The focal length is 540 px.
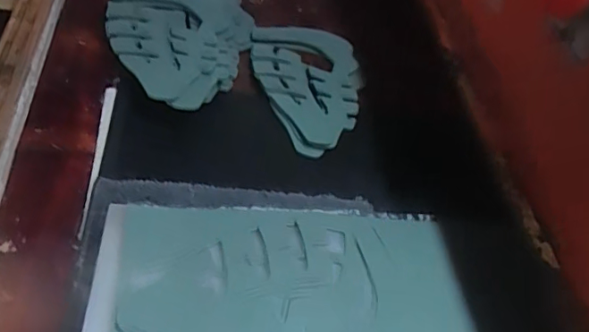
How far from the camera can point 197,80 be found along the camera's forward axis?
0.501m

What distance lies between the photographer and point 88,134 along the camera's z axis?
471 millimetres

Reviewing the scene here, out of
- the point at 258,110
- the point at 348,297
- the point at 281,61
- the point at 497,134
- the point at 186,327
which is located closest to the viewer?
the point at 186,327

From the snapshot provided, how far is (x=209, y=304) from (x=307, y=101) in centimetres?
26.2

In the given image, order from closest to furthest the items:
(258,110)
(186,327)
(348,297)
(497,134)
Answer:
(186,327), (348,297), (497,134), (258,110)

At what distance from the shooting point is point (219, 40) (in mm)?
553

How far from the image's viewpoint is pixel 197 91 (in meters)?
0.488

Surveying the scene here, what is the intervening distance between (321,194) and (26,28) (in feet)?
1.040

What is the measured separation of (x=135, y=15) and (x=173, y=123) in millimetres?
144

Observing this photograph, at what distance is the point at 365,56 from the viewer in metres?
0.607

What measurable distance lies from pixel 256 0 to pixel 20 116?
0.326 metres

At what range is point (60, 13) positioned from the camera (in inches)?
21.90

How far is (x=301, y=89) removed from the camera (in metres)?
0.558

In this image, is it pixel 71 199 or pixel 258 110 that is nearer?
pixel 71 199

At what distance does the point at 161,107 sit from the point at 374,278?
0.771 feet

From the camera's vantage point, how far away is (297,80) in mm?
565

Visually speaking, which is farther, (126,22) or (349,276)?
(126,22)

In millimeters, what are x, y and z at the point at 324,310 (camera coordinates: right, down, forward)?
(21, 98, 368)

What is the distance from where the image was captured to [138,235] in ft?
1.219

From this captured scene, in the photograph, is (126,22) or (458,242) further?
(126,22)

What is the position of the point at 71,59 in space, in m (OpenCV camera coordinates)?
(-0.219, -0.104, 0.532)

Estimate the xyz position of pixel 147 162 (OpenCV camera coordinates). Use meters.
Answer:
(-0.135, -0.003, 0.498)
